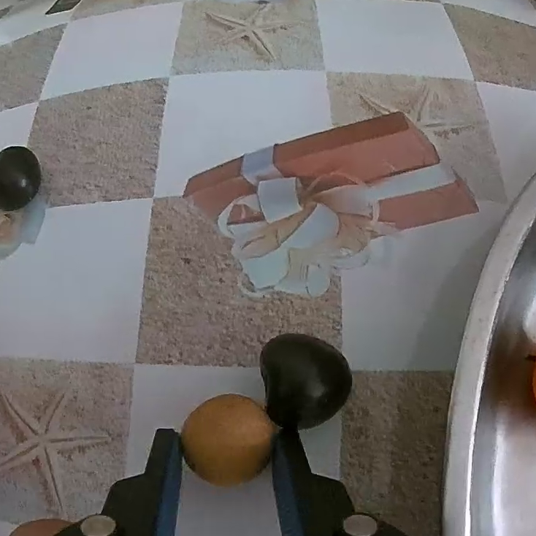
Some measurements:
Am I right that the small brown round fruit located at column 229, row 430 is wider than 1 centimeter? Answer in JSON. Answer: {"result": true}
